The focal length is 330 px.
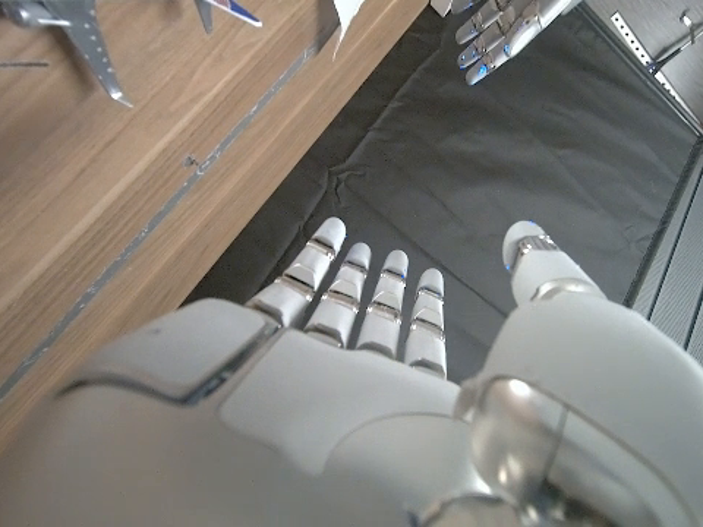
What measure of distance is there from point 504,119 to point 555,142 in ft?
0.493

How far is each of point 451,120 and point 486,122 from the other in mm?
91

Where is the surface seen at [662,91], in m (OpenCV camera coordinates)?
(0.932, -0.479, 0.857)

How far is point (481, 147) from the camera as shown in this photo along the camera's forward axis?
0.728m

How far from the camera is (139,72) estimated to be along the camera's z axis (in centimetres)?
23.7

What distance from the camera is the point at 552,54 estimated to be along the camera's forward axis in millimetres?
792

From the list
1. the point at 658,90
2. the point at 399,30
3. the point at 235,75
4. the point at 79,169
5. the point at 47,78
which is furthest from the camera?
the point at 658,90

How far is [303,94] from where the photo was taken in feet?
1.574

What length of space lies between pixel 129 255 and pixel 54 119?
0.174 meters

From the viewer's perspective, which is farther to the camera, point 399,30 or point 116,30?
point 399,30

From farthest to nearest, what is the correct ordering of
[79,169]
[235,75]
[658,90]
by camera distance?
[658,90] → [235,75] → [79,169]

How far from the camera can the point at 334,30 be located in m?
0.436

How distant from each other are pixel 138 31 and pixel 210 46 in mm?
66

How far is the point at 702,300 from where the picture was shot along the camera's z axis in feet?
2.198

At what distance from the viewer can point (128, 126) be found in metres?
0.258

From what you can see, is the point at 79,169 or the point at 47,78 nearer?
the point at 47,78

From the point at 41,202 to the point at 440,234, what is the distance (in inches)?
23.33

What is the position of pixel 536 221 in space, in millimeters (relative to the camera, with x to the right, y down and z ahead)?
(447, -93, 726)

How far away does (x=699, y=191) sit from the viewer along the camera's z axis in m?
0.763

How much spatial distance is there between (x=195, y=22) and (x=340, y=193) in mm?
425

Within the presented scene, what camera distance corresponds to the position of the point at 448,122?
2.376ft

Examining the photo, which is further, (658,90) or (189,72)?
(658,90)

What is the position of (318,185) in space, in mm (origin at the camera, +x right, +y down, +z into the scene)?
(-58, -141, 658)
